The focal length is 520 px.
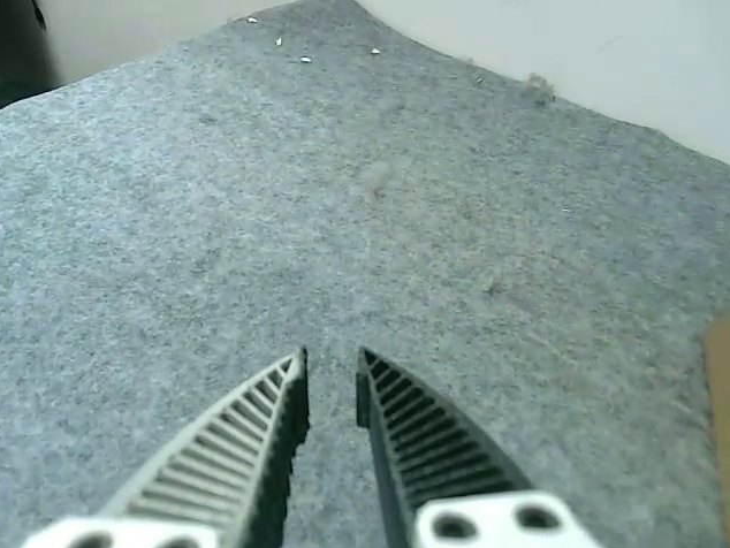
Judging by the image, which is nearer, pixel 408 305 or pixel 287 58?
pixel 408 305

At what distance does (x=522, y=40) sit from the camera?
0.395 m

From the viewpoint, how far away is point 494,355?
24.0 cm

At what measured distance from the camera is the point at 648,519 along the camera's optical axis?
0.653 ft

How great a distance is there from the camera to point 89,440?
7.93 inches

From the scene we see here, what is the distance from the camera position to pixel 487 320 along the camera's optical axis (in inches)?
9.92

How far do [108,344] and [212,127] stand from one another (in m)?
0.162

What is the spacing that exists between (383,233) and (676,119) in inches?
9.09

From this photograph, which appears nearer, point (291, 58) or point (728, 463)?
point (728, 463)

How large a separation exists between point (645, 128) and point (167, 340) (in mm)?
341

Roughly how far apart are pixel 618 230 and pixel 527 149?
82 mm

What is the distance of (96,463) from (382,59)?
1.113 feet

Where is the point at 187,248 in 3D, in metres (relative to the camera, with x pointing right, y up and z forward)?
(-0.091, 0.013, 0.266)

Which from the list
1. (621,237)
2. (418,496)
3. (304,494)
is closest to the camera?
(418,496)

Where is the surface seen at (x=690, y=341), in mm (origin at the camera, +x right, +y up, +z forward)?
(157, -32, 251)

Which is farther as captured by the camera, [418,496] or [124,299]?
[124,299]

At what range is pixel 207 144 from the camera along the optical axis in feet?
1.050

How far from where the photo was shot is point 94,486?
0.191 metres

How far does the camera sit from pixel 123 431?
20.5 centimetres

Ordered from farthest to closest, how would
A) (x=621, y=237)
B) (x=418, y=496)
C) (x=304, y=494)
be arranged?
(x=621, y=237) > (x=304, y=494) > (x=418, y=496)

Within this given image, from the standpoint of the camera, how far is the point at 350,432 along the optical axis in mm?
213

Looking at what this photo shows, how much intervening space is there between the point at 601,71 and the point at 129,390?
365mm

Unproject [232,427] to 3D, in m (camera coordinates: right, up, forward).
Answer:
(-0.026, -0.030, 0.100)
